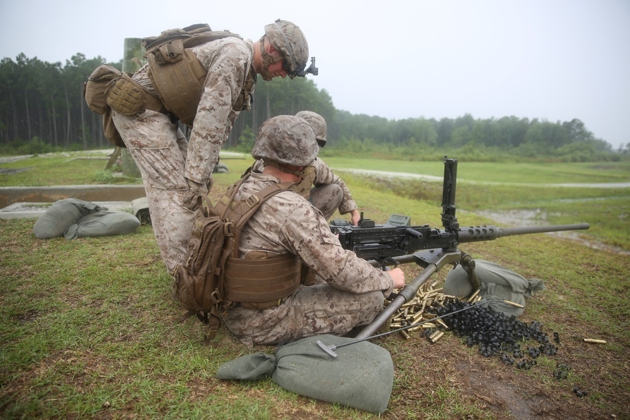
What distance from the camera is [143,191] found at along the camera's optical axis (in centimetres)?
921

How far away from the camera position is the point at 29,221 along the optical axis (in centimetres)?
659

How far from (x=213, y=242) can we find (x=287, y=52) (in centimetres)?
215

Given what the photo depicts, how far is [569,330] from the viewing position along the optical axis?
13.9ft

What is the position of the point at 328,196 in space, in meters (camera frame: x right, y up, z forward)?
(0.20, 0.20, 5.46)

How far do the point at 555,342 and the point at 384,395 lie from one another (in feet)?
7.84

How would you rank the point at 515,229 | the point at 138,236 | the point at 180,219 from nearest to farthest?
the point at 180,219 < the point at 515,229 < the point at 138,236

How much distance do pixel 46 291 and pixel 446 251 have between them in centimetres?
448

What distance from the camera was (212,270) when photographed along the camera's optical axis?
2.84 meters

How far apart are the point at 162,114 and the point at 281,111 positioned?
12.4 m

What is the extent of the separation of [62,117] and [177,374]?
13570 mm

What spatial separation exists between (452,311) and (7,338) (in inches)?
166

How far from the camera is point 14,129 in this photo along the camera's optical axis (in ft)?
35.4

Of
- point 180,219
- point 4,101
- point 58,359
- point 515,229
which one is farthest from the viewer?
point 4,101

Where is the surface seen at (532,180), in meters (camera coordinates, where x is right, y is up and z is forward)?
(9.41, 1.27, 16.34)

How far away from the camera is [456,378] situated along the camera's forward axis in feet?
10.4

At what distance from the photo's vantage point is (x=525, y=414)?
284 cm

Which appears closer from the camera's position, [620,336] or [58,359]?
[58,359]

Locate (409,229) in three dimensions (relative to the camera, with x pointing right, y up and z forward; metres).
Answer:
(1.05, -0.22, 4.18)

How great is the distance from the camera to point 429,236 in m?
4.39

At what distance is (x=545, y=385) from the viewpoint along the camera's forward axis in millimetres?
3189

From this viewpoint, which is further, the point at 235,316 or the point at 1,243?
the point at 1,243

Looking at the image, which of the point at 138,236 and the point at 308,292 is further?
the point at 138,236
